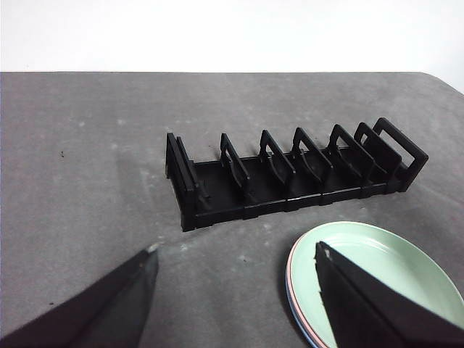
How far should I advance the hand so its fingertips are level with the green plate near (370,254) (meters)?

Approximately 0.283 m

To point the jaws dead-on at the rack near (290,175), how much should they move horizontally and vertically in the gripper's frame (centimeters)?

Right 7.3 cm and down 9.1 cm

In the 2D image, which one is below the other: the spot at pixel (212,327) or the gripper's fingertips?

The spot at pixel (212,327)

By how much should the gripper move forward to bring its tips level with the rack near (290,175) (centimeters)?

Approximately 32.5 cm

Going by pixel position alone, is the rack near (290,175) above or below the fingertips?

Above

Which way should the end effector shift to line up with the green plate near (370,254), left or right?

Right

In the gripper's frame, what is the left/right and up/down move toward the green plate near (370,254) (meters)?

Right 0.182 m and down 0.191 m

